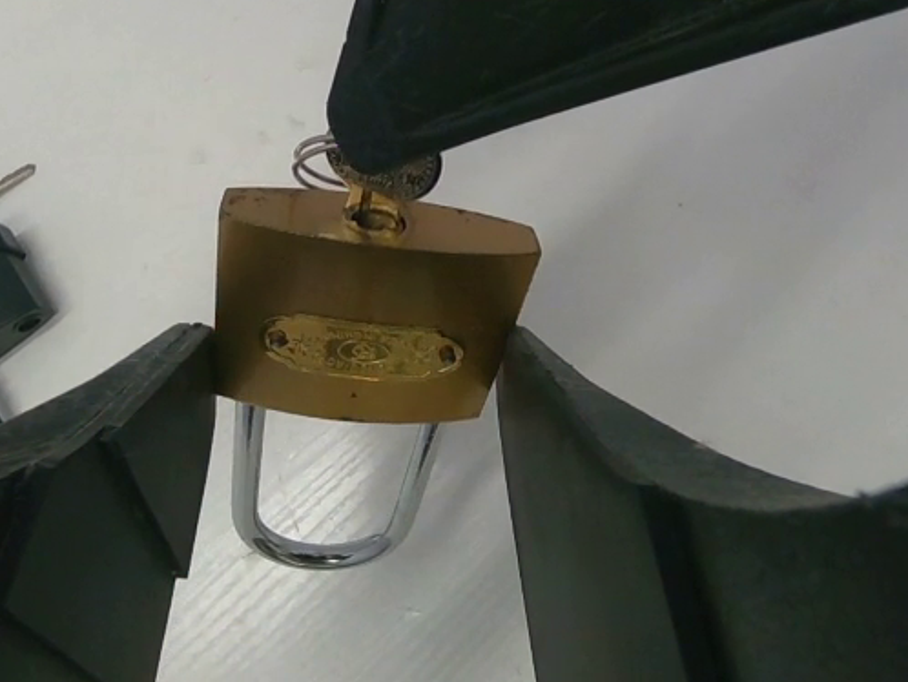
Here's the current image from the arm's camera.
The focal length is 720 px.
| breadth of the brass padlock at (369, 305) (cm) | 5 |
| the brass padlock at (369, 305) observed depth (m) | 0.12 |
